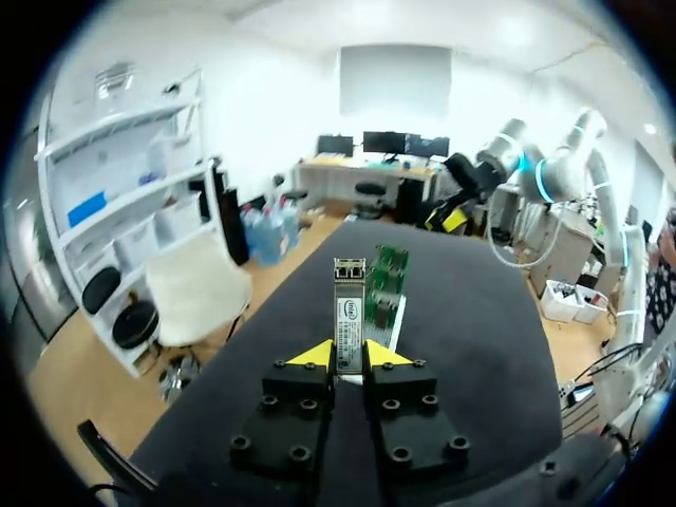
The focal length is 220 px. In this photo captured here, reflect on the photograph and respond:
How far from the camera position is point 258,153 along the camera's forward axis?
2166 mm

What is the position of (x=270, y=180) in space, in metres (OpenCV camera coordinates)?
(-0.951, -0.962, 2.498)

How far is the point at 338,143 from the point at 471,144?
1.92 meters

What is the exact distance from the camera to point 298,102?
2.41m

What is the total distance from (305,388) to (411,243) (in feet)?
2.34

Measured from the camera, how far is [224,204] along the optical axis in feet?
5.34

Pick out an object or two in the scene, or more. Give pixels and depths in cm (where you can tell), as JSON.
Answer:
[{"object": "floor", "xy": [86, 380]}, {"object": "walls", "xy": [274, 96], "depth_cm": 201.5}]

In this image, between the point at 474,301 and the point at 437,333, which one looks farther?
the point at 474,301

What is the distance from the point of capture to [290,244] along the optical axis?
218.7 cm

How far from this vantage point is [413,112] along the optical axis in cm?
246.3

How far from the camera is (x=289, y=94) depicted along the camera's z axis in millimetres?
2214

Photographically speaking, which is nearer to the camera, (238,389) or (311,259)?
(238,389)

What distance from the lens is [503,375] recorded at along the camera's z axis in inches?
11.81

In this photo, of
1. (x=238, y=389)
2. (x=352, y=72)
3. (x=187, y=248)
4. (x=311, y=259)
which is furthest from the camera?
(x=352, y=72)

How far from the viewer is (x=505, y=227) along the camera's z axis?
2.42 m

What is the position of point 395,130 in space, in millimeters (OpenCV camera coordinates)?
(658, -1786, 2689)

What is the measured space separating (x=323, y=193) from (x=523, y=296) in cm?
343.5

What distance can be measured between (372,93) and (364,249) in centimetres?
297.4
